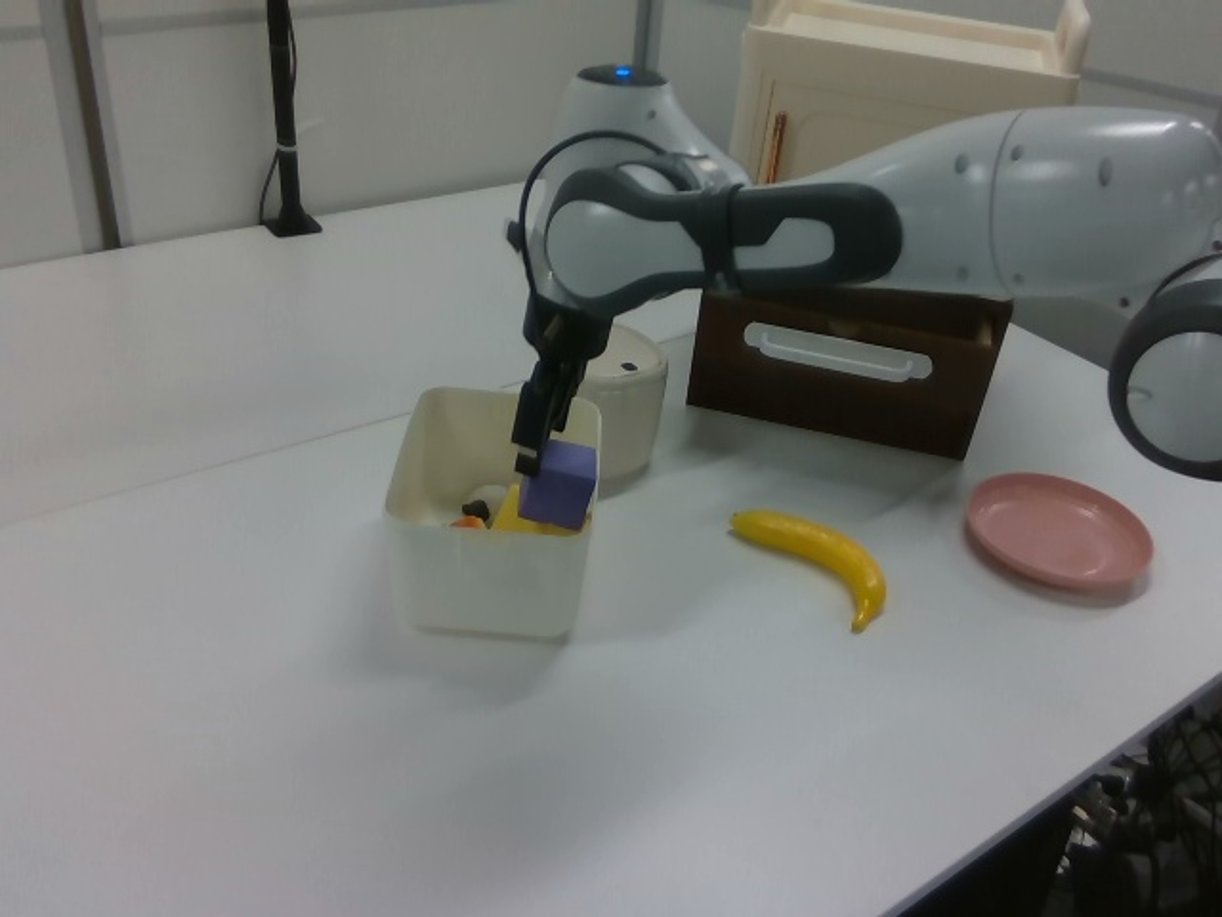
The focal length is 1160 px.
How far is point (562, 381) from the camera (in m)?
0.992
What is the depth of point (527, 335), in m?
0.977
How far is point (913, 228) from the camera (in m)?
0.684
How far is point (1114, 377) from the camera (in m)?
0.618
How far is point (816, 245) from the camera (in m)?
0.700
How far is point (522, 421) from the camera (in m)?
0.974
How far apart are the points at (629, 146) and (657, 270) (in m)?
0.144
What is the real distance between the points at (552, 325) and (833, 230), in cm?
32.0
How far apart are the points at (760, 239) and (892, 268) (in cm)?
8.1
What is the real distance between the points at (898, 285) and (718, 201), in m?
0.122
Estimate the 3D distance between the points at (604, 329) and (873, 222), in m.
0.331
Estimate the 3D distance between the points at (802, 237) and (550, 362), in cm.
32.2
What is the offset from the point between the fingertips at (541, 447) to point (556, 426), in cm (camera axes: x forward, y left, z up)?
2.9, -1.3, 2.0
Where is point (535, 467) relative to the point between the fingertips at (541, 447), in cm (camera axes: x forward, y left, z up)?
-4.2, 0.3, -1.7
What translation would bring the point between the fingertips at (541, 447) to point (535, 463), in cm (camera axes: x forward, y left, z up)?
-4.5, 0.2, -1.4
